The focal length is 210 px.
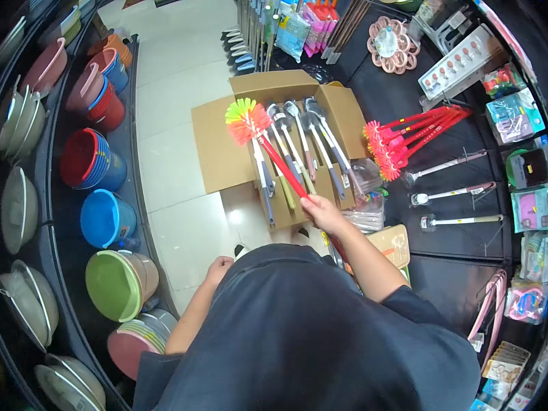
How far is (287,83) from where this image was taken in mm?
956

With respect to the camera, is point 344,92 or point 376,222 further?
point 376,222

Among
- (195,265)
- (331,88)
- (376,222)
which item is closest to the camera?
(331,88)

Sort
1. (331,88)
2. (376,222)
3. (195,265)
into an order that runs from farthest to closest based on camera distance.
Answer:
1. (195,265)
2. (376,222)
3. (331,88)

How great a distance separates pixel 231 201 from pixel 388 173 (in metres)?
1.008

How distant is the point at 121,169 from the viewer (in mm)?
1087

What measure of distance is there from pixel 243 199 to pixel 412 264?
1.216 meters

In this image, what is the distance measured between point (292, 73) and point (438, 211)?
102.4 centimetres

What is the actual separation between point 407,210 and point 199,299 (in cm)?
111.9

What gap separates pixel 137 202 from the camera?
1.181 m

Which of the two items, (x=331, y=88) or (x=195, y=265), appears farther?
(x=195, y=265)

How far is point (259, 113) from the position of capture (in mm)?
406

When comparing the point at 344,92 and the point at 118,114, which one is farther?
the point at 118,114

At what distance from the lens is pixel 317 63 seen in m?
1.148

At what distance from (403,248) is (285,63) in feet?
4.759

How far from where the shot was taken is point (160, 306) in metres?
1.075

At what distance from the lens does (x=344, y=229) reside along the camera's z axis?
1.445ft

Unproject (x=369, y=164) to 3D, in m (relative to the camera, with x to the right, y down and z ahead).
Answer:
(0.597, -0.257, 1.202)

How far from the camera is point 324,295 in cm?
26.9

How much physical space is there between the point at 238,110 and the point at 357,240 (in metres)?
0.368

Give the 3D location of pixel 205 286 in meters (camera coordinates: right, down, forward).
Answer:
(-0.179, 0.212, 0.503)

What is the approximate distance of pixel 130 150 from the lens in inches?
47.57

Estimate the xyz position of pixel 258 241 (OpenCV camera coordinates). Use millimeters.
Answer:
(-106, 238, 1397)
